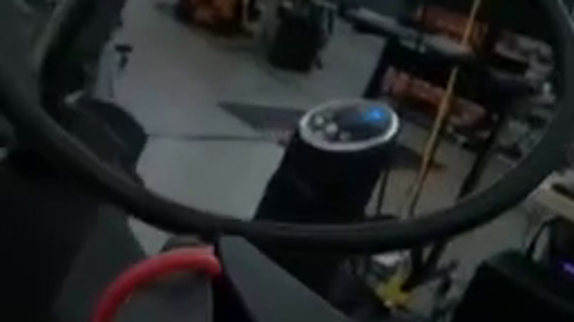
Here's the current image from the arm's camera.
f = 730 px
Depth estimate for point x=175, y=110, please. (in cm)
411.8 cm
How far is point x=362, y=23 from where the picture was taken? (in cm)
295.3 cm
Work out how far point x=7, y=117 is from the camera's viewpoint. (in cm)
14.6 cm
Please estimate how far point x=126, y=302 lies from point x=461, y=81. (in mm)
2603 mm
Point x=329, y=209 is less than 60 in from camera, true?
Yes
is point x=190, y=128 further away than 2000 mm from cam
Yes
